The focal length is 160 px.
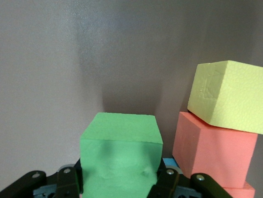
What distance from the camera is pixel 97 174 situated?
0.118m

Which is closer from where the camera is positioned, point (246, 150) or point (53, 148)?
point (246, 150)

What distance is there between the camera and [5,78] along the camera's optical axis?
0.594ft

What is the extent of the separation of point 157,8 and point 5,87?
0.197 meters

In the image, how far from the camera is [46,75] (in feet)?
0.604

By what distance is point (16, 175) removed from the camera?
0.206 meters

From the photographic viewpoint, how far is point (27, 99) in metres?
0.188

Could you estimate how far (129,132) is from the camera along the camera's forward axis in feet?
0.404

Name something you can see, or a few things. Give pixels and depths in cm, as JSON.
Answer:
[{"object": "green block", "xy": [118, 158], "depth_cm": 11.5}]

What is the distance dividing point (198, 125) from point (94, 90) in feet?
0.403

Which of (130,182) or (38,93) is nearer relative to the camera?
(130,182)

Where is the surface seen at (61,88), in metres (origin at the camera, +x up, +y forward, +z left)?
(0.015, 0.188, 0.085)

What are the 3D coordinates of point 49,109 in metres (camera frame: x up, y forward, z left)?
(-0.011, 0.192, 0.101)

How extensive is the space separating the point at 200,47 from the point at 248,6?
71mm

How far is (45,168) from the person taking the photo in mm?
207

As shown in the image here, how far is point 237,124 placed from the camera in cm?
14.8

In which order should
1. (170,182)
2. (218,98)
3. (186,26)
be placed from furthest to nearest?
(186,26)
(218,98)
(170,182)

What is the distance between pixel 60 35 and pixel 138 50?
0.293 ft
